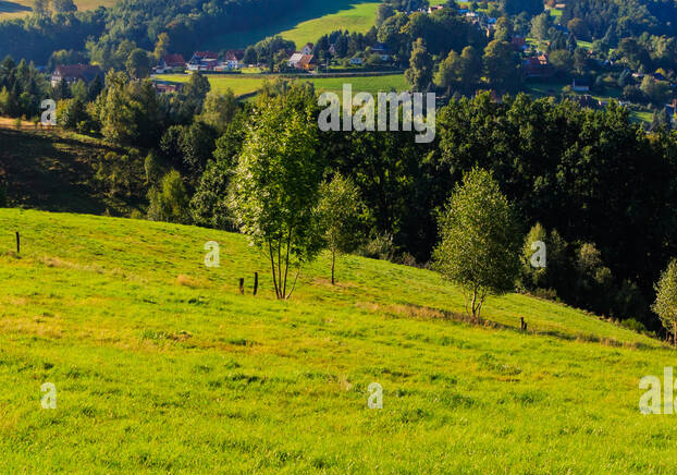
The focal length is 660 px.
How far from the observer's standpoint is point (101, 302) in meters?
29.4

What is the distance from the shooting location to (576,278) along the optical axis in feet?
229

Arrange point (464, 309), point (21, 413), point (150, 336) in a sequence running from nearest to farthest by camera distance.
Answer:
point (21, 413), point (150, 336), point (464, 309)

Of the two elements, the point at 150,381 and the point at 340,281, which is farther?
the point at 340,281

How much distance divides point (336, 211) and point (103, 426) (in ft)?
105

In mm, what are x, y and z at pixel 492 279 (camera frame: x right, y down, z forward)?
(9019, 2346, 38101)

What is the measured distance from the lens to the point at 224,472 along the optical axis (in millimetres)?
13913

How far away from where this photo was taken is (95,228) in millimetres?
51848

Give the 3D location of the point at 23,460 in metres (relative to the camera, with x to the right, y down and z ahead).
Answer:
(-6.11, 4.28, 13.83)

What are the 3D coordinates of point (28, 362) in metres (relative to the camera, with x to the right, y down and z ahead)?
(-9.00, 3.55, 20.38)

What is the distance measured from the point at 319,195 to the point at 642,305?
149 ft

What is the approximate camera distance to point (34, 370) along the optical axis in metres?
19.6

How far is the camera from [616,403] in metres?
21.3

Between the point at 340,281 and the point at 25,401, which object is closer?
the point at 25,401

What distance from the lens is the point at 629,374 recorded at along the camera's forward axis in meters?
25.4

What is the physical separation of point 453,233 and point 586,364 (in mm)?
13914

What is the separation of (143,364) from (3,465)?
7803 millimetres

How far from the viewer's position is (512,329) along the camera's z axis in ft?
110

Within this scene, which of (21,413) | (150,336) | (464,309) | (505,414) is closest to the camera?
(21,413)

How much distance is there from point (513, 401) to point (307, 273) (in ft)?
96.1

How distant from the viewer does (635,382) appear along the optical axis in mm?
24107

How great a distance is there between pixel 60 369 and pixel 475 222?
25.0m
